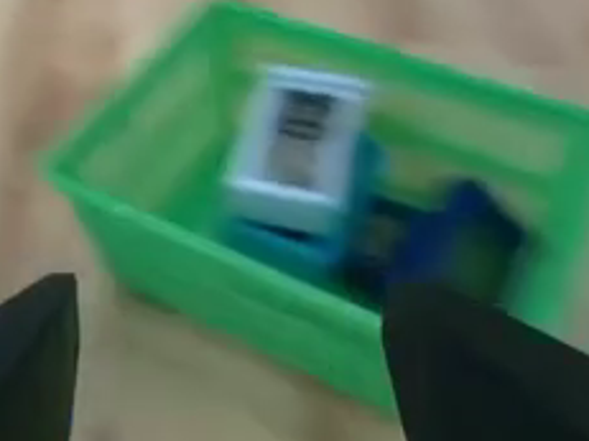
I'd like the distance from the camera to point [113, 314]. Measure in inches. Along the camera's viewing axis, point [113, 314] is 10.9 in out.
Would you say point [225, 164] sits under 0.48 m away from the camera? Yes.
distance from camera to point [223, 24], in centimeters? Measured from the camera, point [223, 24] is 30.6 cm away.
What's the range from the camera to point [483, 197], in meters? In camera coordinates, point [483, 197] has a depth of 0.285 m.
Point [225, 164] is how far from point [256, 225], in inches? Going straight from point [256, 225] to point [225, 164] covers 2.6 in.
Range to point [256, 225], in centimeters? In this image, the depth of point [256, 225] is roughly 26.4 cm.
